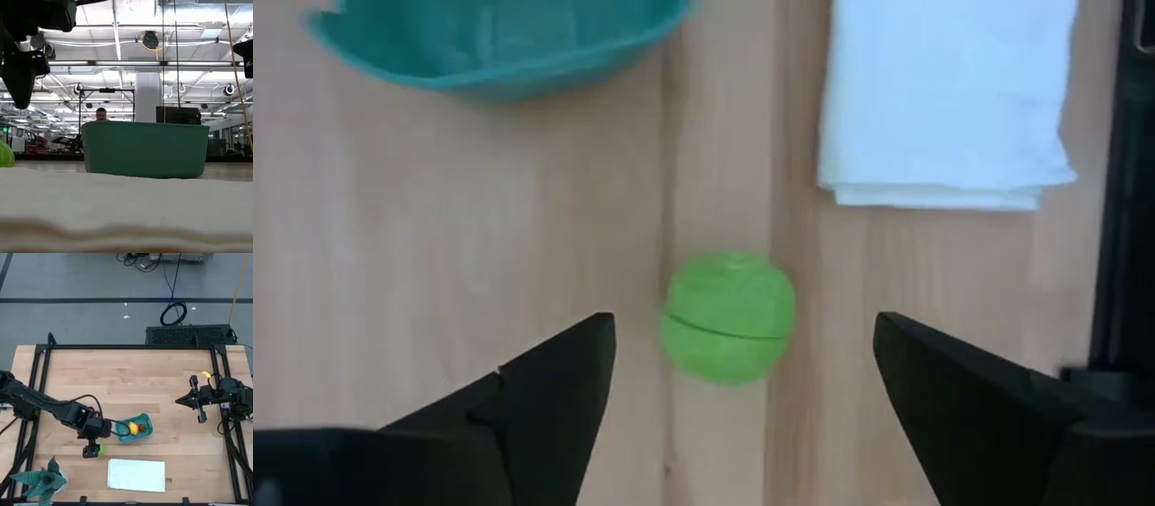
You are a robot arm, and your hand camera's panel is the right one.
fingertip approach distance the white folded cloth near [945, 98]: 10.5 centimetres
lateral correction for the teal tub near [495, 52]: Left
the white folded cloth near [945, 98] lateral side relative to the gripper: Right
